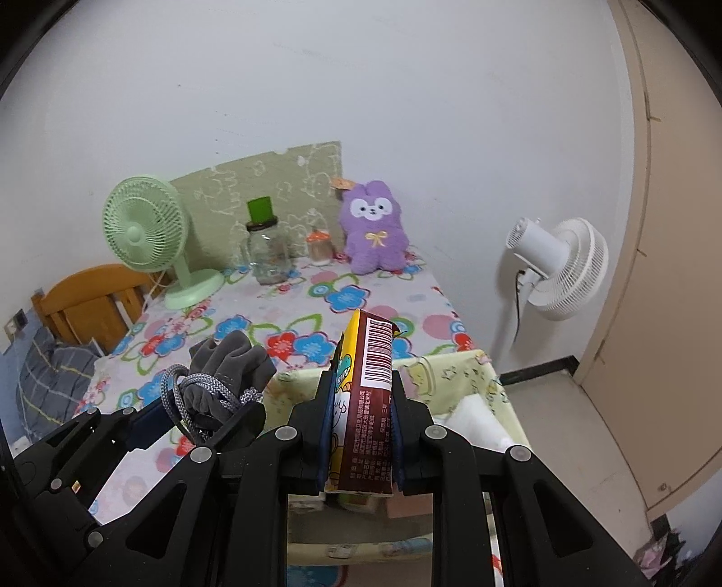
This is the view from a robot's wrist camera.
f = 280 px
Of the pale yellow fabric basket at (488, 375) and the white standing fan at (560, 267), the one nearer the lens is the pale yellow fabric basket.
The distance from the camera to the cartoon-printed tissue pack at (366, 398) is 9.4 centimeters.
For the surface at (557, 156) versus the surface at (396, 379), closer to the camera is the surface at (396, 379).
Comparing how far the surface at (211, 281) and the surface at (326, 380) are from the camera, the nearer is the surface at (326, 380).
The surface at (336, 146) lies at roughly 57.5 centimeters from the camera.
